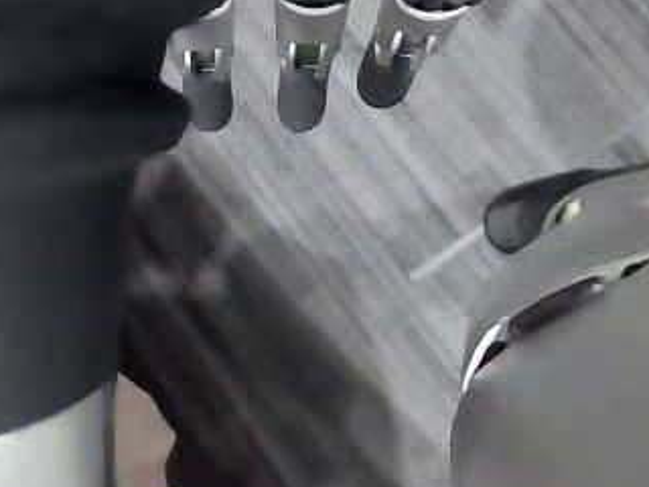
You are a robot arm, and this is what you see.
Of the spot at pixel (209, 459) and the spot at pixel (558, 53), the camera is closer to the spot at pixel (558, 53).
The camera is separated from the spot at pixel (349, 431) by 25 inches.
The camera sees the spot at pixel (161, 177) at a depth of 26 inches.
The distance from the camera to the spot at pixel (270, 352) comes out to 25 inches.
